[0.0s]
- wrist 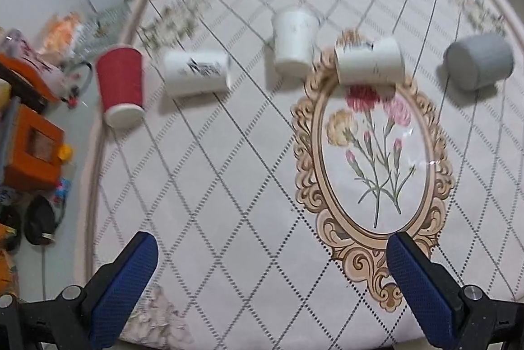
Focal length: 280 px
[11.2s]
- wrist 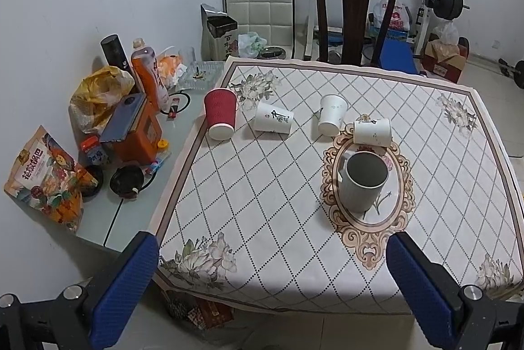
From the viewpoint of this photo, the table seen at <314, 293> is 45.4 cm away.
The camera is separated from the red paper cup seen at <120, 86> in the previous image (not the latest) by 36.3 cm.
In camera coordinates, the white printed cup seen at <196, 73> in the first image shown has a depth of 35.9 cm.
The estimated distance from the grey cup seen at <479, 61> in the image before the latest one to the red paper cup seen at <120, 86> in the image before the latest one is 52.7 cm.
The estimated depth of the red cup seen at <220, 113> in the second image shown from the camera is 66.3 cm.
